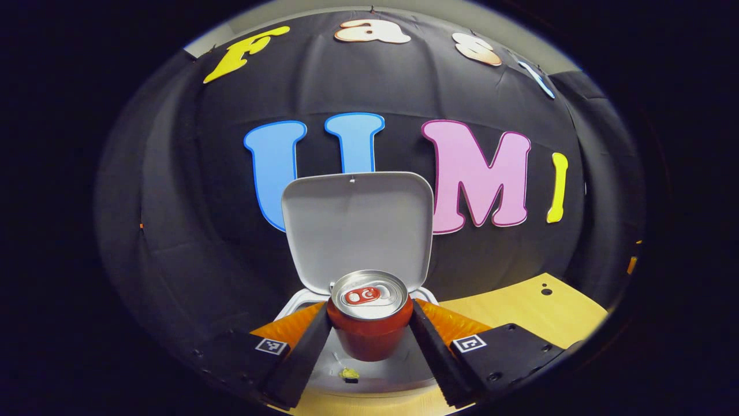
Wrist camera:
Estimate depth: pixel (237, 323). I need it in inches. Roughly 20.0 inches.
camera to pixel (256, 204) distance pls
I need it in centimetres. The camera is 40.4 centimetres from pixel (256, 204).
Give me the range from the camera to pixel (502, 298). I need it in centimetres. It's about 49.8 centimetres away.
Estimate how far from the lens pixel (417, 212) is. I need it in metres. It's roughly 0.230 metres from the lens.
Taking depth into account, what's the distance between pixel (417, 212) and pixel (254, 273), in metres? About 0.551 metres, straight-line.
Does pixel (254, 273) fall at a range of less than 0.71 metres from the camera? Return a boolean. True
